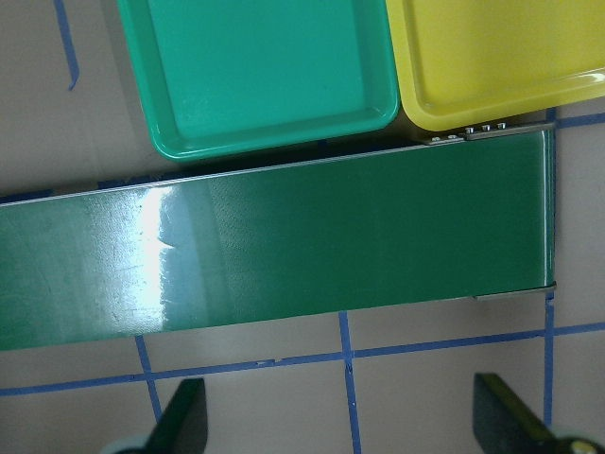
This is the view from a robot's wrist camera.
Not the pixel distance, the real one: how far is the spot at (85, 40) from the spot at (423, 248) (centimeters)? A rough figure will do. 40 centimeters.
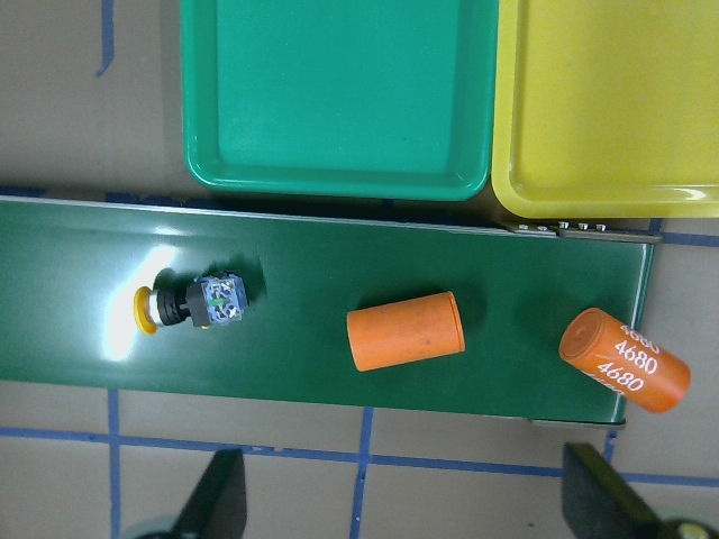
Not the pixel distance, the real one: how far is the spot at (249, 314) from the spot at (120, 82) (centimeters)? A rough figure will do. 23 centimeters.
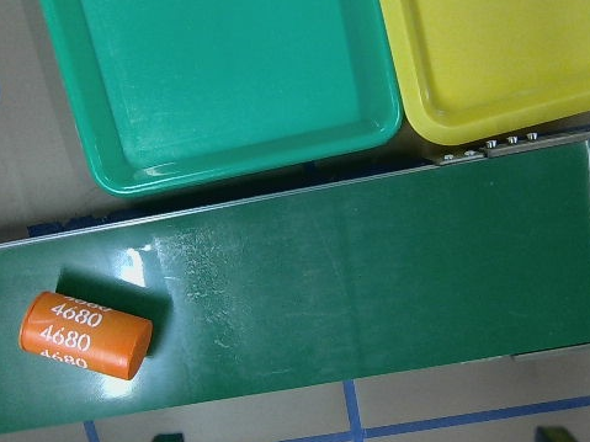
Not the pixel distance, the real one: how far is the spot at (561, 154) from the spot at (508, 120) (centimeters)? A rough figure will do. 5 centimeters.
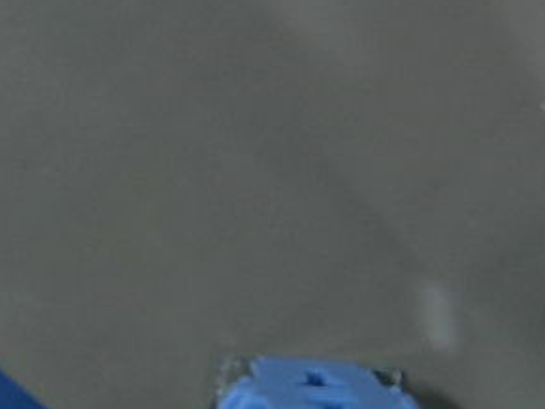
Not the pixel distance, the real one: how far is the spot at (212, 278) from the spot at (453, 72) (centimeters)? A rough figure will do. 5 centimeters.
